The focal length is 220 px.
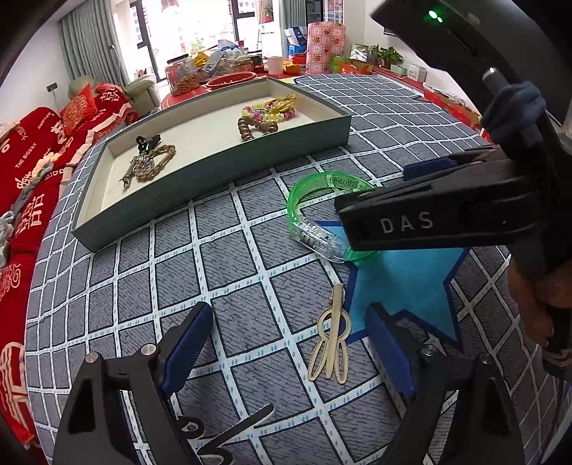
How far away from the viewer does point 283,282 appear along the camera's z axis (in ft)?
0.432

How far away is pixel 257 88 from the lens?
295 mm

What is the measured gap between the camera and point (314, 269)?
136 millimetres

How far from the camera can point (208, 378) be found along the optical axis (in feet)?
0.329

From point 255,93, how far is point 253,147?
0.712 ft

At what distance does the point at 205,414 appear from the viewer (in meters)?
0.088

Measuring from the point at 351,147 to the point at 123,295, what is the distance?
249mm

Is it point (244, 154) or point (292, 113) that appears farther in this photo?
point (292, 113)

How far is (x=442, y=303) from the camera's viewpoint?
115 millimetres

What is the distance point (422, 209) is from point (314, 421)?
0.359 ft

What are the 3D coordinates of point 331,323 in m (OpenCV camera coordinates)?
(0.023, 0.043, 0.113)

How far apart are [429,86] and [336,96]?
1.812 meters

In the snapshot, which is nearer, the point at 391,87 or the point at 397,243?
the point at 397,243

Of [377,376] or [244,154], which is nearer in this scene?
[377,376]

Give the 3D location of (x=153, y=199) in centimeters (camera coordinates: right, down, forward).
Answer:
(-11.0, -3.7, 15.3)

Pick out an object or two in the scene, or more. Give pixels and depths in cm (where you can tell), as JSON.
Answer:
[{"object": "green translucent bangle", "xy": [307, 207]}, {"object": "grey-green tray", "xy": [200, 179], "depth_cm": 16.5}, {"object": "gold hair clip", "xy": [333, 340], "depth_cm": 10.8}]

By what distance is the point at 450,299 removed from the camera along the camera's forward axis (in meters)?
0.116

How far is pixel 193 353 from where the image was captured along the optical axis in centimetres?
8.6
